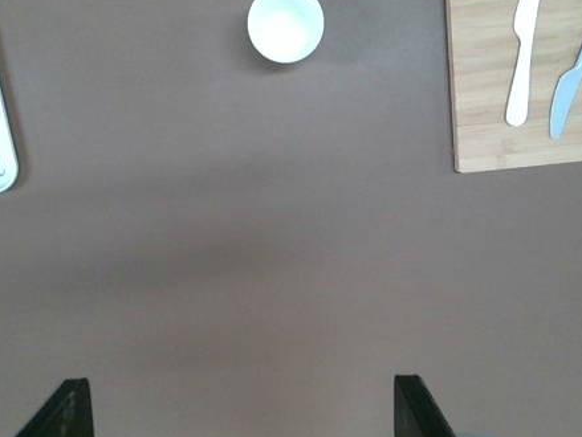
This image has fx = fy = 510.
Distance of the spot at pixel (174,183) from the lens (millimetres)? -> 625 mm
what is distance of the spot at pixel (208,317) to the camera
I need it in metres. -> 0.663 m
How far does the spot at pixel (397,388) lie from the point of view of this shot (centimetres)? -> 14.7 cm
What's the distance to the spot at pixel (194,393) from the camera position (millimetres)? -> 687 mm
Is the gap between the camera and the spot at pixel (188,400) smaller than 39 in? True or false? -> true
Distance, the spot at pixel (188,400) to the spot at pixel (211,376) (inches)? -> 1.9 in
